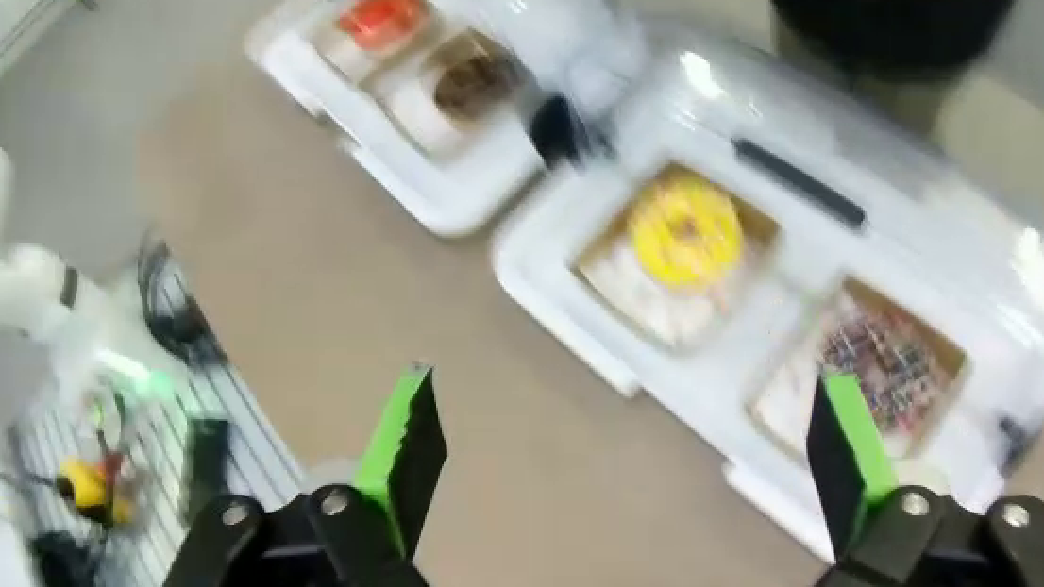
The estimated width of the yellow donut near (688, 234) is 92 millimeters.
